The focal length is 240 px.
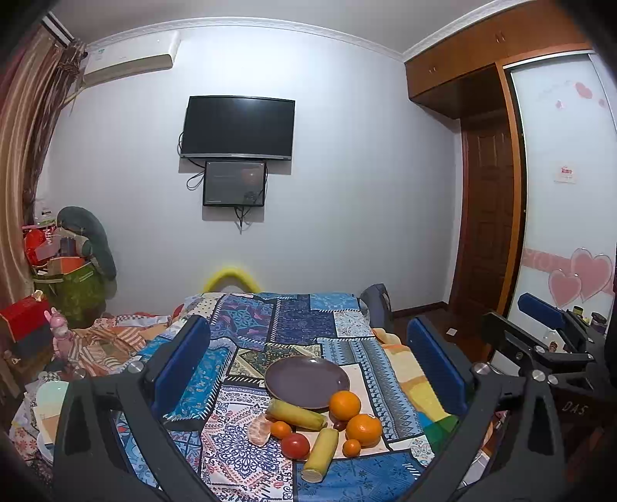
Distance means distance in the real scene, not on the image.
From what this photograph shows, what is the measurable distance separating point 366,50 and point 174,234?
218.6 cm

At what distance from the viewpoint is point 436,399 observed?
0.41 m

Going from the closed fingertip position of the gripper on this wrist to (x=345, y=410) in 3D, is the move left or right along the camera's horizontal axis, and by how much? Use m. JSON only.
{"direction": "right", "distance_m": 0.069}

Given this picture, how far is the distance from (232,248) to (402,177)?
4.782 feet

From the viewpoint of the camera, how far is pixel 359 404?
380mm

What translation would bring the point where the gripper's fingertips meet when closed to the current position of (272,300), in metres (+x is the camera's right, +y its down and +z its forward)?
(-0.145, 0.165, 0.777)

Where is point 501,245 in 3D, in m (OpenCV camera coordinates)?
(1.681, -0.032, 1.577)

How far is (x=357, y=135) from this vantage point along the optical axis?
164.5 centimetres

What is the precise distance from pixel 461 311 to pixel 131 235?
294.2 centimetres

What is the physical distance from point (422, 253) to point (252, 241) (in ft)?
4.94

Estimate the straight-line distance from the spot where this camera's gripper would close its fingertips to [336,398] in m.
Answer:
0.36

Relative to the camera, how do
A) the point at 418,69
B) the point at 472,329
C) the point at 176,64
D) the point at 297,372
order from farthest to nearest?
1. the point at 472,329
2. the point at 418,69
3. the point at 176,64
4. the point at 297,372

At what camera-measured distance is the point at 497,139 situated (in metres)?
1.47

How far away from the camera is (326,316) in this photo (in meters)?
0.82

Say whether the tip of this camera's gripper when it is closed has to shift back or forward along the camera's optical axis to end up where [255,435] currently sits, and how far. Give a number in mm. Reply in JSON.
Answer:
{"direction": "forward", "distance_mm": 183}

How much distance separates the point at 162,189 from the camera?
131.9cm

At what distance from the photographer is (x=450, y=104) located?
1.59 meters

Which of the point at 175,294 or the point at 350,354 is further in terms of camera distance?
the point at 175,294

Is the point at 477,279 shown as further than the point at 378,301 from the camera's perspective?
Yes

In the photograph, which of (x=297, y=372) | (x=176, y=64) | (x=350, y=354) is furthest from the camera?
(x=176, y=64)

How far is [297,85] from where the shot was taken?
4.738ft

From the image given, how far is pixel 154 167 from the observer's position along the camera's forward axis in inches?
50.00

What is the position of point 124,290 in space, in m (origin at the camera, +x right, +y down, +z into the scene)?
(-1.347, 0.305, 1.325)

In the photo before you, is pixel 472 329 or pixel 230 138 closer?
pixel 230 138

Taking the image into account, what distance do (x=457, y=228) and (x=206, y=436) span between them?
2510 millimetres

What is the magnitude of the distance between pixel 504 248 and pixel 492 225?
239 mm

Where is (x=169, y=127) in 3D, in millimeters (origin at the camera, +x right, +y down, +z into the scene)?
(-947, -820, 1248)
